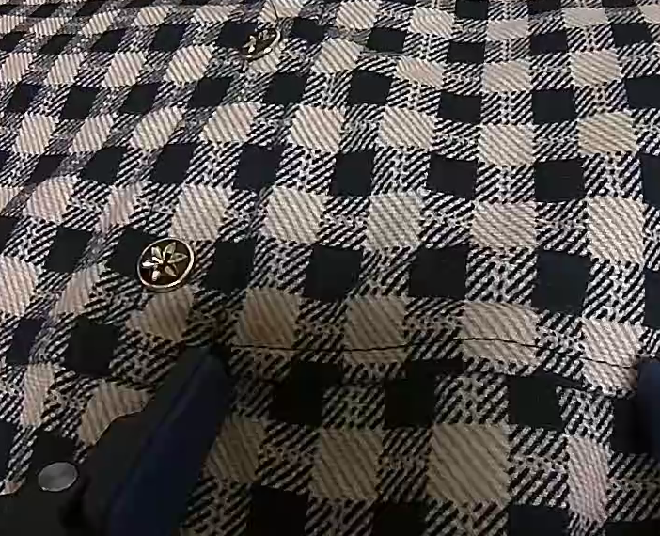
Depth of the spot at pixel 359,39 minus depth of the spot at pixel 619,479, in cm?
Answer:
7.8 cm.
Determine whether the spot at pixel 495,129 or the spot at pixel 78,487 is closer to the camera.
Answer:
The spot at pixel 78,487.
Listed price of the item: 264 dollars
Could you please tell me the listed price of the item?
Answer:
264 dollars
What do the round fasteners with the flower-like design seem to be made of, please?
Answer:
They seem to be made of metal, or something with a shiny metallic finish, with dark areas around the design.
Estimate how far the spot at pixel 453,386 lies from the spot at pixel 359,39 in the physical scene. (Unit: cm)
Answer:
11.4 cm.
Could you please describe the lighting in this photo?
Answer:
The lighting is rather dim, with the lower part of the scene looking darker.
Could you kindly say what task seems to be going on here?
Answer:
The gripper seems to be positioned over a piece of clothing, perhaps to handle or fold it, though the exact task isn't clear.
